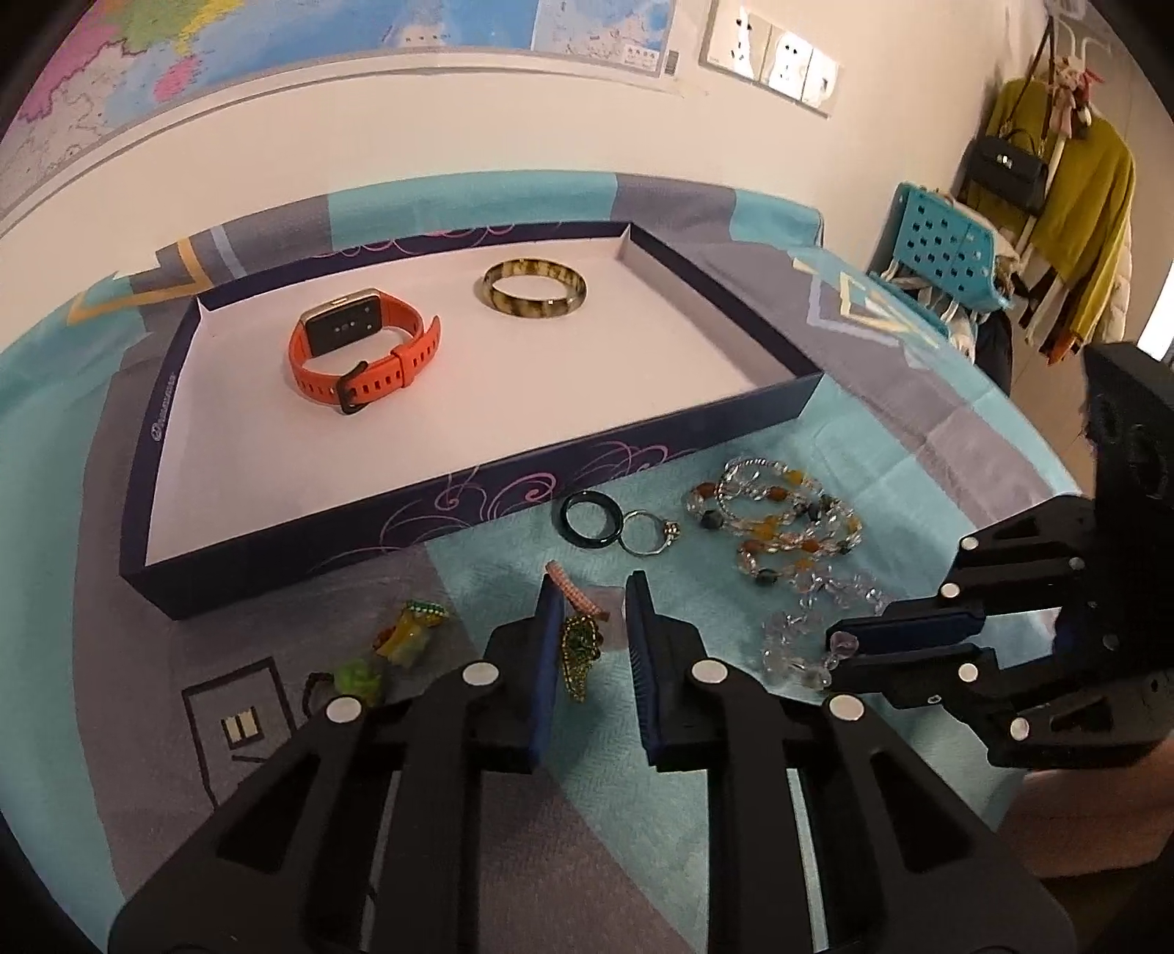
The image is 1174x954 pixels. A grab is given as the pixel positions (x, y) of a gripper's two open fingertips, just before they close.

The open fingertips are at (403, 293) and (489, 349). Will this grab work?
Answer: No

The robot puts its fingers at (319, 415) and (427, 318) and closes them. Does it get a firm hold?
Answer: Yes

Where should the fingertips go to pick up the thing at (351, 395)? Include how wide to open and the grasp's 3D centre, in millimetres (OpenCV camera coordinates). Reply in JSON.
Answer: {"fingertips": [[277, 378], [456, 333]], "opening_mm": 90, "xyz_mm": [-103, -55, 185]}

